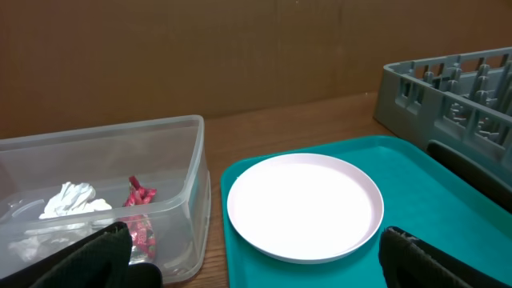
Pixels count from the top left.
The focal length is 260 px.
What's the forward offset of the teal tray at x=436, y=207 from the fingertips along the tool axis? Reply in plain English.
Depth-wise, along the approach, the teal tray at x=436, y=207 lies in front of the fingers by 0.176 meters.
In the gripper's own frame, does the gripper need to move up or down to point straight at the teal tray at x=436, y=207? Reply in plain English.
In the gripper's own frame, the vertical direction toward the teal tray at x=436, y=207 is down.
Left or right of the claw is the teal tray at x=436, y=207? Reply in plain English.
Measured against the claw, the teal tray at x=436, y=207 lies right.
